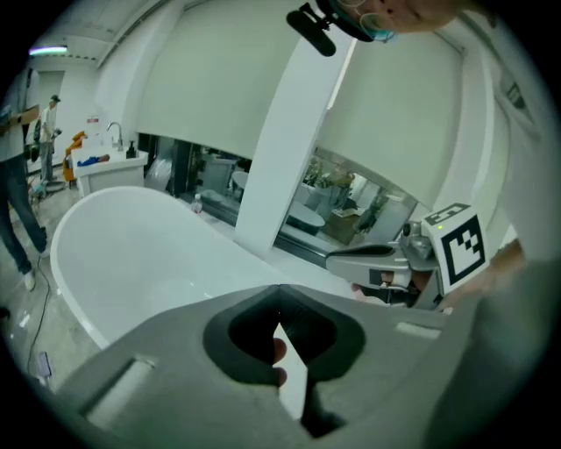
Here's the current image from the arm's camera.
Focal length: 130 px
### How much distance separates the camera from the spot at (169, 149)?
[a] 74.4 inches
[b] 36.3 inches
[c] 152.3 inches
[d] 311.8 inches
b

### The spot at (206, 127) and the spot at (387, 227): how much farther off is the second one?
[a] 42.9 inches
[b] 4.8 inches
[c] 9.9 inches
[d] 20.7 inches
c

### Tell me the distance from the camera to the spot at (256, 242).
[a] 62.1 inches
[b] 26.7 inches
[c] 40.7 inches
b

